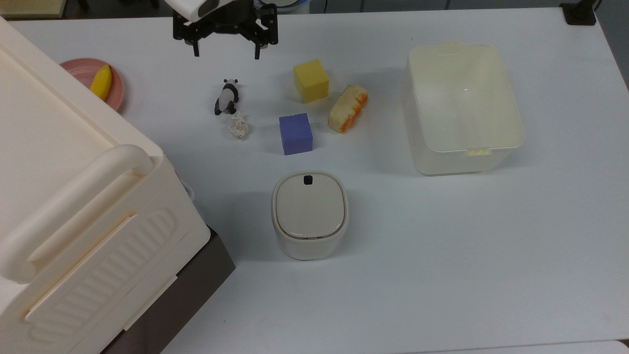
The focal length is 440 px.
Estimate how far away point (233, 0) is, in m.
0.541
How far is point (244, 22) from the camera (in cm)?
61.7
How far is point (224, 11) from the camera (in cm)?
55.6
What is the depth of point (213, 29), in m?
0.615
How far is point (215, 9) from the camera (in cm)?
55.4
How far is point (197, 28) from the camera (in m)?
0.627
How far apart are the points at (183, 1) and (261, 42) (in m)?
0.184
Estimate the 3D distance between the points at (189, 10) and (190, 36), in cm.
15.3
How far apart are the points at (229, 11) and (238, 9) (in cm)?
1.2
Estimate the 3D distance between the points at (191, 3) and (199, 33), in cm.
14.0
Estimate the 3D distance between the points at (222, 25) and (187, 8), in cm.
13.4
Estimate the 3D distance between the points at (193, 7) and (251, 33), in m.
0.152
